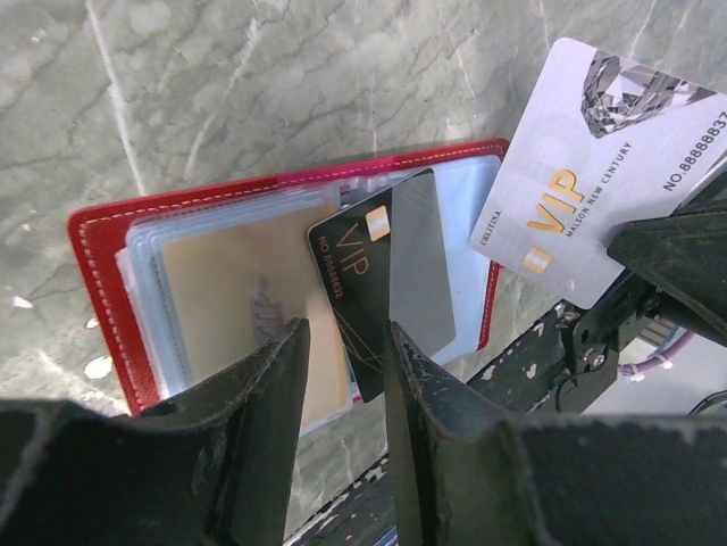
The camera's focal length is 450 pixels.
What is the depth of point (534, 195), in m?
0.16
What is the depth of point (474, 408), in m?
0.08
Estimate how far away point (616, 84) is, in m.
0.12
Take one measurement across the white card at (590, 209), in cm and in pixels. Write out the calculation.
Actual span ≈ 8.3 cm
Edge pixels: (555, 292), (650, 69)
Apparent span = √((650 − 555)² + (292 − 69)²) = 242 px
